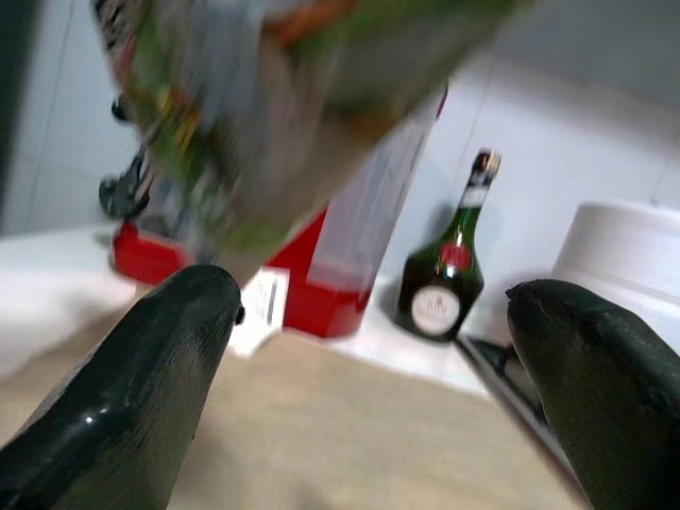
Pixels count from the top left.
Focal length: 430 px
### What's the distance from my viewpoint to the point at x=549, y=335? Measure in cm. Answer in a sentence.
Its depth is about 8.3 centimetres.

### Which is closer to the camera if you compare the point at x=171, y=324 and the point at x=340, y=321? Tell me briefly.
Going with the point at x=171, y=324.

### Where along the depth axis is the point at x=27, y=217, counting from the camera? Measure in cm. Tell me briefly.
Maybe 57.1 centimetres.

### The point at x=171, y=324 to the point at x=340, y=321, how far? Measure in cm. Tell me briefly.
Straight line: 33.1 centimetres.

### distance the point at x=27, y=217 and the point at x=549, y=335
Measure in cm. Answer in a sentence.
They're about 67.2 centimetres apart.

